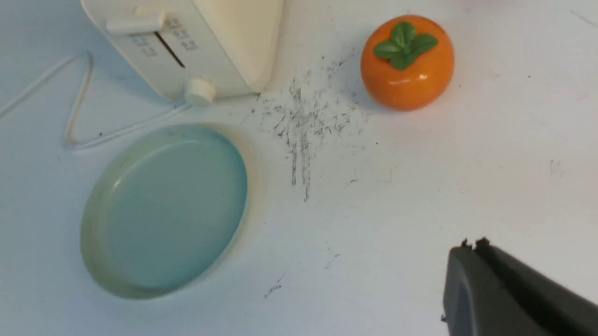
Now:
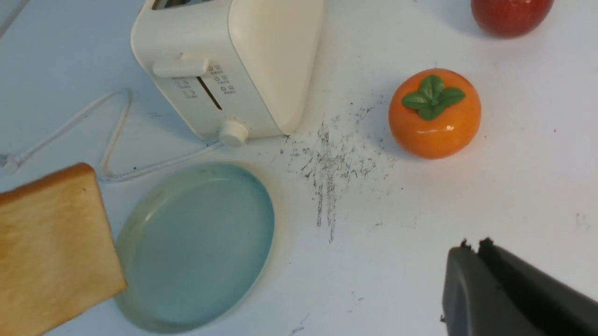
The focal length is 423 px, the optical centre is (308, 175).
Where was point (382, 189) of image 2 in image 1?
[357, 145]
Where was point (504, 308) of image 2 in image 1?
on the gripper
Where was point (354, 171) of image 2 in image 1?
[328, 128]
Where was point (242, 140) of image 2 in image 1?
[209, 99]
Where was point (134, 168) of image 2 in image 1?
[100, 134]
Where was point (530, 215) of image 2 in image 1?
[504, 163]
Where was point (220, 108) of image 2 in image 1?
[183, 66]
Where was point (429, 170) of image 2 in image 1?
[403, 123]
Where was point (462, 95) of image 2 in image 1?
[435, 42]
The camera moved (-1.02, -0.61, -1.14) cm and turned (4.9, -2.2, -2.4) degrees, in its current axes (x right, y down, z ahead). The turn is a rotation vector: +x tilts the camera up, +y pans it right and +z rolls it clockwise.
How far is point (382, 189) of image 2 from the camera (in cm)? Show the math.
Match in image 1: (357, 145)
Lens distortion: small
With the camera's turn undone = (357, 145) rotated by (-4.9, 2.2, 2.4) degrees = (374, 184)
Shift in x = 374 - 382 = -8 px, too small to triangulate
Estimated depth ≈ 41.7 cm
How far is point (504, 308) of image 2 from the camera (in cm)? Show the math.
Match in image 1: it moves with the camera, so can't triangulate
Estimated depth ≈ 8.4 cm
